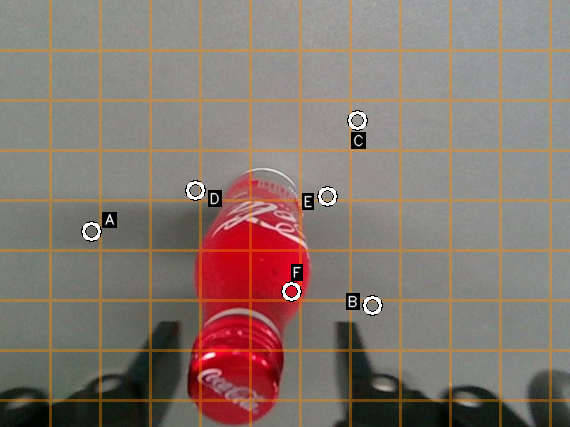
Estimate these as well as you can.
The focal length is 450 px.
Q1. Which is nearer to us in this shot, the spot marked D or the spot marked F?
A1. Going with the spot marked F.

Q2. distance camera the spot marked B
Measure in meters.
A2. 0.325 m from the camera.

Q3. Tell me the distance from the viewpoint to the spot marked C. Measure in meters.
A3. 0.287 m from the camera.

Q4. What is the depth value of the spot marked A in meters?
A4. Roughly 0.303 m.

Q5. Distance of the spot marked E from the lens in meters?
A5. It's about 0.301 m away.

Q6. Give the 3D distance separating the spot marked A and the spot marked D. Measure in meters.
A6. Looks like 0.078 m.

